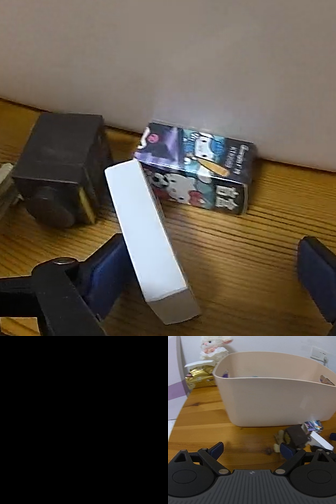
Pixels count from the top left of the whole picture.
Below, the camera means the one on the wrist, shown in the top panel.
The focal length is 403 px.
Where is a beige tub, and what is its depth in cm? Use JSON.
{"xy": [192, 33], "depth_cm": 14.2}
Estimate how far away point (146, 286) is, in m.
0.13
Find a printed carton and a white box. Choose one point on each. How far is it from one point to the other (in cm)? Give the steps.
Printed carton: at (197, 170), depth ≈ 17.1 cm
White box: at (152, 240), depth ≈ 13.9 cm
Offset across the image ≈ 2.8 cm
Depth offset = 17.1 - 13.9 = 3.2 cm
Distance = √(offset across the image² + depth offset²) = √(2.8² + 3.2²) = 4.3 cm
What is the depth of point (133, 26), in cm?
14.6
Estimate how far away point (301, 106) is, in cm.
16.0
